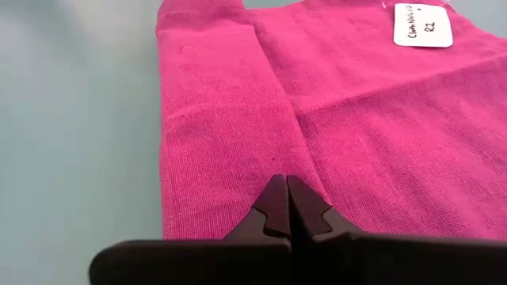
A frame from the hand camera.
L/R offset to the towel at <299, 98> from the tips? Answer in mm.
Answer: 19 millimeters right.
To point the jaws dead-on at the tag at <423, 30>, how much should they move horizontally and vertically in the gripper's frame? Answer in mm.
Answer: Move the gripper 132 millimeters right and 70 millimeters up.
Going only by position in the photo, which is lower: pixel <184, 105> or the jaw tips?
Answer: In the photo, the jaw tips appear lower than pixel <184, 105>.
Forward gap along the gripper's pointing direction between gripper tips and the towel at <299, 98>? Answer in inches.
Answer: It's 3.1 inches.
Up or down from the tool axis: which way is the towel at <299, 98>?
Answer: The gripper should go up.
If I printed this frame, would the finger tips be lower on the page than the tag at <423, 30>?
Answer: Yes.
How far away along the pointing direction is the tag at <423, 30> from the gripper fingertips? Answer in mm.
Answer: Close to 142 millimeters.
